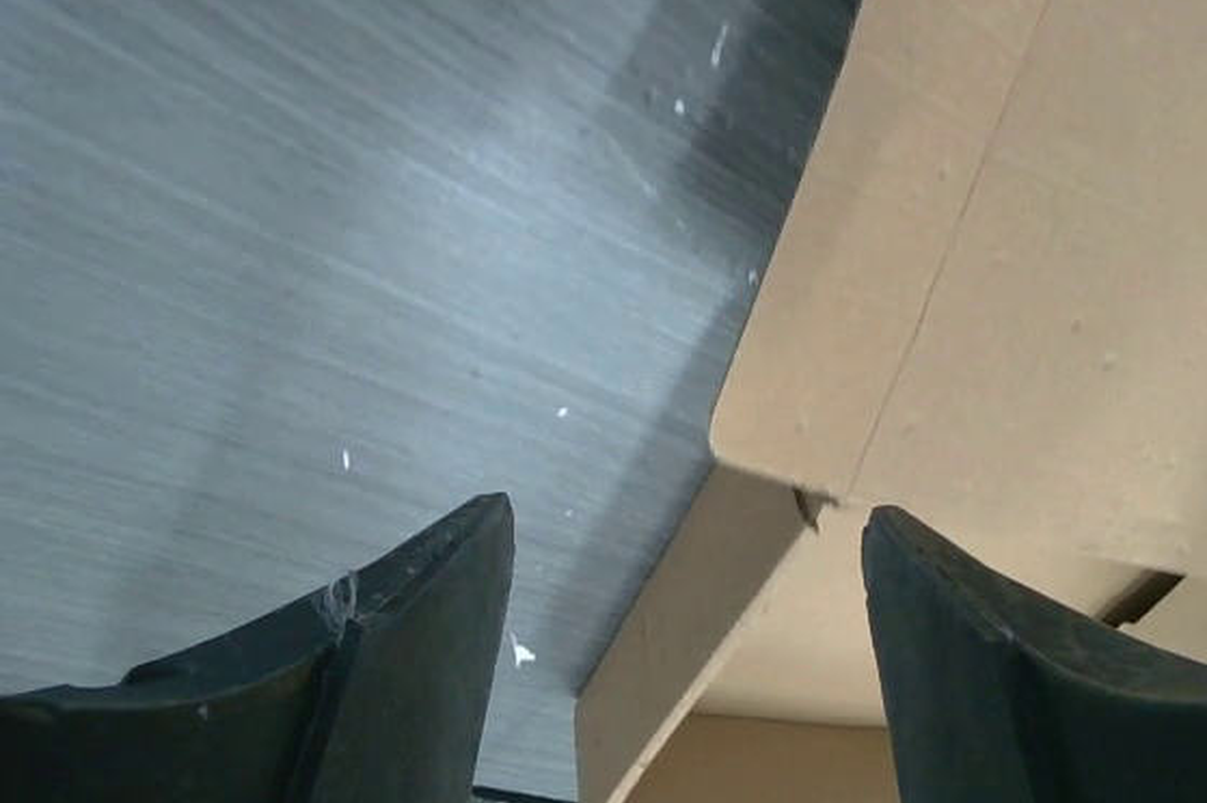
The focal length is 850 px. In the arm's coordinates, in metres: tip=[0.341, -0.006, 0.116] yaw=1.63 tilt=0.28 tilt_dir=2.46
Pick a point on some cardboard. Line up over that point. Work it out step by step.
Cardboard: pixel (1063, 320)
Where the gripper would land: (608, 232)
Offset right in the image ≈ 0.115 m
Offset up in the image ≈ -0.013 m
Image right, in the arm's axes = (cos(yaw), sin(yaw)) = (cos(1.63), sin(1.63)) = (-0.059, 0.998)
Image up, in the arm's axes = (-sin(yaw), cos(yaw)) = (-0.998, -0.059)
Move = offset right × image right + offset up × image up = 0.115 × (-0.059, 0.998) + (-0.013) × (-0.998, -0.059) = (0.006, 0.116) m
Goal = tip + move = (0.341, -0.006) + (0.006, 0.116) = (0.347, 0.110) m
Length of the move = √(0.006² + 0.116²) = 0.116 m
Lined up before moving (within 0.02 m)? 0.116 ≥ 0.02, so no
